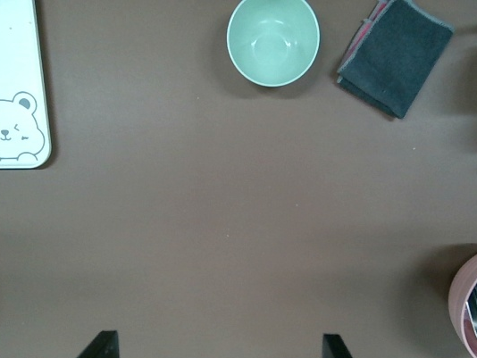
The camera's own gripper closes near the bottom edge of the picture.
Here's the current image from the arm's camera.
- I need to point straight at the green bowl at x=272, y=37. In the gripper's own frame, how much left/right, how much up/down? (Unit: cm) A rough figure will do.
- right by 5 centimeters, up by 27 centimeters
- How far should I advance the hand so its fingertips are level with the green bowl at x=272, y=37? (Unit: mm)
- about 345 millimeters
